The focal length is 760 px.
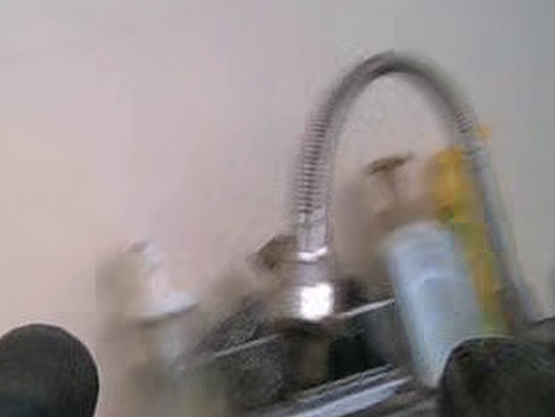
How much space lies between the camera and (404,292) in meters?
0.59

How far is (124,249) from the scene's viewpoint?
1.933 feet

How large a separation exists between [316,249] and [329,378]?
0.20 meters

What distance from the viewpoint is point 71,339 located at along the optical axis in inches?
3.95

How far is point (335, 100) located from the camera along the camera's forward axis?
45.0 cm

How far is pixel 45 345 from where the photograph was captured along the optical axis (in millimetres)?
93

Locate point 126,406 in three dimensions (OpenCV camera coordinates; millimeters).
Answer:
(-119, 155, 576)

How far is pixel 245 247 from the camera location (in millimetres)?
617

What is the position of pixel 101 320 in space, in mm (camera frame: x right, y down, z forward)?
(-138, 87, 579)

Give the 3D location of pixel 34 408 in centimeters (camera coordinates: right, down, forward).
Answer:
(-2.5, 2.0, 7.5)

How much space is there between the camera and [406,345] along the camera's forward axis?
0.59m

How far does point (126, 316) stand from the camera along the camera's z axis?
57.5cm

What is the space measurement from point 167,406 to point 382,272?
0.20m

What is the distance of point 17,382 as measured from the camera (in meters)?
0.08
